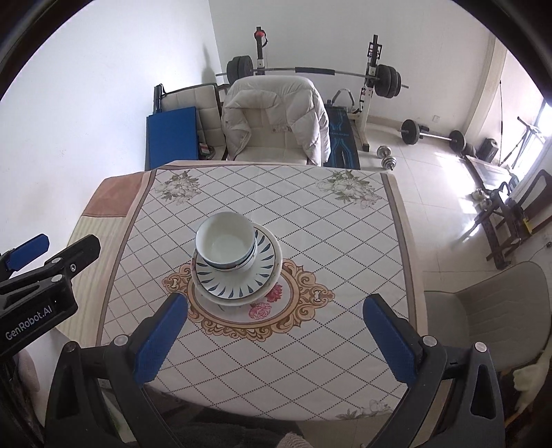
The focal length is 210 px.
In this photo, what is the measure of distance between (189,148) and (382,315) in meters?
1.209

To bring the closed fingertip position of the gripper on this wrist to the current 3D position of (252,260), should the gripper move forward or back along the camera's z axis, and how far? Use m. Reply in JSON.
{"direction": "forward", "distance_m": 0.285}

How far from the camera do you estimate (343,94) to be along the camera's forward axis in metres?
1.732

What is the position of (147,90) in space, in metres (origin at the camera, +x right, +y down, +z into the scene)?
(-0.738, -0.837, 0.859)

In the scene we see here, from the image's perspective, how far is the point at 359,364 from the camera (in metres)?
0.357

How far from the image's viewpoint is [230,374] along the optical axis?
0.365 meters

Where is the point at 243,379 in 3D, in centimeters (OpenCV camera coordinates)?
(-6.3, 29.9, 35.8)

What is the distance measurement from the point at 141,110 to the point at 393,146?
7.196ft

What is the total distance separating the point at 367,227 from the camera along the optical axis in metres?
0.522

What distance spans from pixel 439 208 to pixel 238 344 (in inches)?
72.30

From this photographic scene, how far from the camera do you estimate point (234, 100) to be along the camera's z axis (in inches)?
36.56

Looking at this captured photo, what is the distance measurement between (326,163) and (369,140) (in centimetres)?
77.6

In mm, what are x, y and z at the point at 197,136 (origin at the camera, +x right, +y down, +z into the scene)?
(-456, -578, 1117)

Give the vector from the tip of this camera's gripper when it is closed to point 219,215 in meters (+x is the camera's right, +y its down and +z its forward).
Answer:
(-0.111, -0.074, 0.291)

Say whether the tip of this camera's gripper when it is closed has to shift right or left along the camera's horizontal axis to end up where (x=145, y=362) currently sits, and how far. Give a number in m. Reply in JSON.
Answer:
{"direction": "left", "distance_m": 0.055}

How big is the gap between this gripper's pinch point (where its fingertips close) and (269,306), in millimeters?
332

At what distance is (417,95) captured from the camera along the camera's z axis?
5.178 feet

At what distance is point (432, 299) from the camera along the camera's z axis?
2.122 feet

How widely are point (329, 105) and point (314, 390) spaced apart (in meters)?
2.279

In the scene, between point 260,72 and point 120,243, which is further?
point 260,72

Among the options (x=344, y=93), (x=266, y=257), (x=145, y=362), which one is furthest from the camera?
(x=344, y=93)

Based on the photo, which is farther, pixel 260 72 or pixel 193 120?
pixel 260 72

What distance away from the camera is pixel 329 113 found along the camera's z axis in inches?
69.65

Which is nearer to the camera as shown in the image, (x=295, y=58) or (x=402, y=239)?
(x=402, y=239)

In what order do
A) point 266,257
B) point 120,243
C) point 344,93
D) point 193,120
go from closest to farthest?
1. point 266,257
2. point 120,243
3. point 193,120
4. point 344,93

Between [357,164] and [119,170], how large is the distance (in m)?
1.594

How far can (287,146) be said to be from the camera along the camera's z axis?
3.772 feet
